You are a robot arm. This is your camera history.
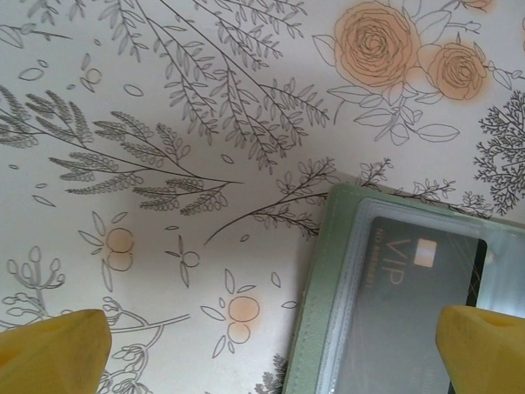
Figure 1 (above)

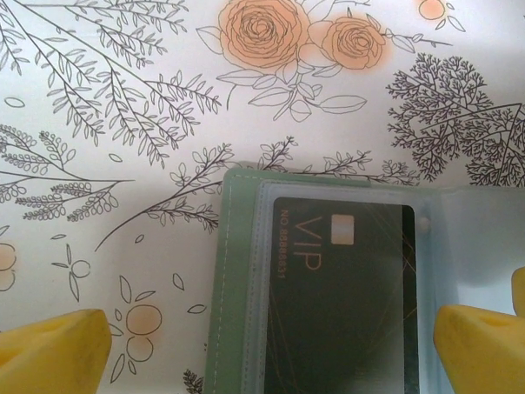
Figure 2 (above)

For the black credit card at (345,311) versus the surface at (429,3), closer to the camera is the black credit card at (345,311).
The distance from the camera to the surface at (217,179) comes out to 13.6 centimetres.
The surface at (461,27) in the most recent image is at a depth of 15.5 centimetres.
